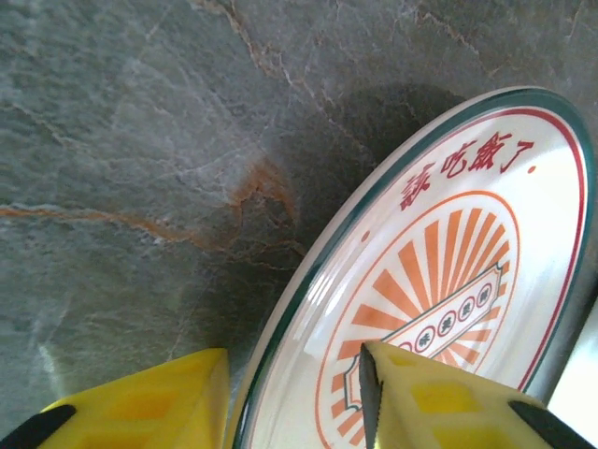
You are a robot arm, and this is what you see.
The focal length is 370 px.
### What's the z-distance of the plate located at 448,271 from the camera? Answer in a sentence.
The distance from the camera to the plate located at 448,271 is 0.127 m.

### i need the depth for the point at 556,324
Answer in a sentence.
Looking through the camera, the point at 556,324 is about 0.192 m away.

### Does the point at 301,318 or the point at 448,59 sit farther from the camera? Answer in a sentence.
Of the point at 301,318 and the point at 448,59, the one farther from the camera is the point at 448,59.

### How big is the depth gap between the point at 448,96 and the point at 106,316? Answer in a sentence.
With the point at 106,316 set to zero depth, the point at 448,96 sits at 0.036 m.

